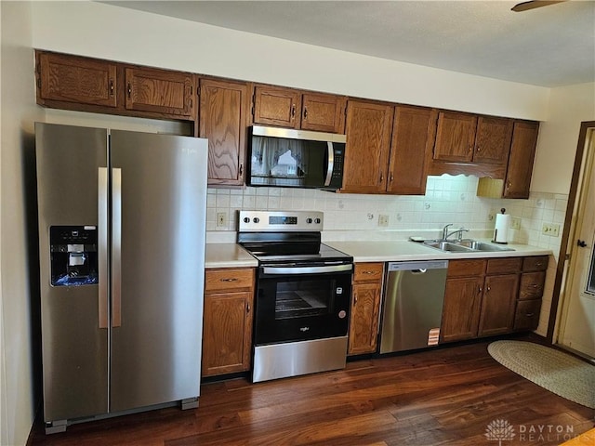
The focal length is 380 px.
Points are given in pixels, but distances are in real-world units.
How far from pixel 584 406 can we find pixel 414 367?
116 cm

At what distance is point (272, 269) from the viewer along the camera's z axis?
2643mm

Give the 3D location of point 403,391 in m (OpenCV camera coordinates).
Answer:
(0.77, 1.22, 2.79)

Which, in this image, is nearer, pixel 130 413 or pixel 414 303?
pixel 130 413

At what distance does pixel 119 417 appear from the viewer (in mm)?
2320

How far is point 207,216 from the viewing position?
3.08 m

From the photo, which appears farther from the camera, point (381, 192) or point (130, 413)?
point (381, 192)

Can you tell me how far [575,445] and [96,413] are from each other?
7.52ft

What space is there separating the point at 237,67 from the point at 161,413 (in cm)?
233

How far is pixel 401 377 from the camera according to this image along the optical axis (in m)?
2.97

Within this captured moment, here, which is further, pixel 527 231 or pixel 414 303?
pixel 527 231

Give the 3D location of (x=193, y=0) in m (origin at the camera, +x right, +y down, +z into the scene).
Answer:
(-0.60, -1.29, 2.22)

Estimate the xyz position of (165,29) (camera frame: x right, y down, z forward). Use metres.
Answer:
(-0.85, -1.25, 2.48)

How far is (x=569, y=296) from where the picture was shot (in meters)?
3.69

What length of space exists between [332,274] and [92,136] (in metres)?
1.78

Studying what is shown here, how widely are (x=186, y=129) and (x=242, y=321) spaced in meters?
1.49

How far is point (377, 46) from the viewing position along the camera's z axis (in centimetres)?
282

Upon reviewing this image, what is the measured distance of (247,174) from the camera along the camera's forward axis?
285 centimetres

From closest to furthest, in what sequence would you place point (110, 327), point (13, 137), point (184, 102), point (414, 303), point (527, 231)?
point (13, 137) < point (110, 327) < point (184, 102) < point (414, 303) < point (527, 231)

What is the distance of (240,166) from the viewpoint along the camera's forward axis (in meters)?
2.82

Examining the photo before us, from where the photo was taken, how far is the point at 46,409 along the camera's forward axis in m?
2.10

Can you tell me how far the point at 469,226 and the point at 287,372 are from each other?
2.52 meters

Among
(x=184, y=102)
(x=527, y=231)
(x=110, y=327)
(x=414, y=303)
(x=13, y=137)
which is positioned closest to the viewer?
(x=13, y=137)
